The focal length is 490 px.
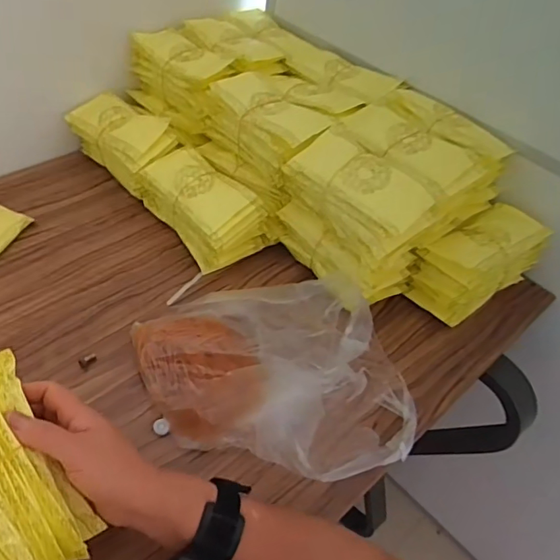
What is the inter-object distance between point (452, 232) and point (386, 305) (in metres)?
0.127

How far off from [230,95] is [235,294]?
283 millimetres

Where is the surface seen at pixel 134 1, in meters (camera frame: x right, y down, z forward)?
(-0.253, -0.479, 0.854)

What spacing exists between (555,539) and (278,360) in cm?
93.5

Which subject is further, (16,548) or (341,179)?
(341,179)

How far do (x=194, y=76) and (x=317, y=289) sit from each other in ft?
1.258

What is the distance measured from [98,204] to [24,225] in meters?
0.112

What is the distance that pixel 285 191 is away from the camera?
0.670 metres

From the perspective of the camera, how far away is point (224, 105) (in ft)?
2.245

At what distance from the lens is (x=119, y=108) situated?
0.758 m

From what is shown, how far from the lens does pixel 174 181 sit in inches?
26.43

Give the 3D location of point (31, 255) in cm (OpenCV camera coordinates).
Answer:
(-34.2, -3.3, 65.0)

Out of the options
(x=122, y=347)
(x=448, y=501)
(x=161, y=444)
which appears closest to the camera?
(x=161, y=444)

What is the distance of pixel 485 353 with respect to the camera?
648 mm

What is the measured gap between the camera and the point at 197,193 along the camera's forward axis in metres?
0.657

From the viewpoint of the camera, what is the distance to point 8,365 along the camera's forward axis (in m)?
0.368

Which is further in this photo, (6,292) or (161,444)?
(6,292)

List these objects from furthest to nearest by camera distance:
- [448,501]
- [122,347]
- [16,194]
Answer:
1. [448,501]
2. [16,194]
3. [122,347]

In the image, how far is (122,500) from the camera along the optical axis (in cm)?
35.2

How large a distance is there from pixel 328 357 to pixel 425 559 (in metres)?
1.104

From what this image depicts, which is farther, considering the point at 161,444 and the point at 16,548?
the point at 161,444

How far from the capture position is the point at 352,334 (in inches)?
22.77

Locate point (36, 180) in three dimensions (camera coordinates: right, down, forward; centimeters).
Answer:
(-38.8, -15.8, 75.9)
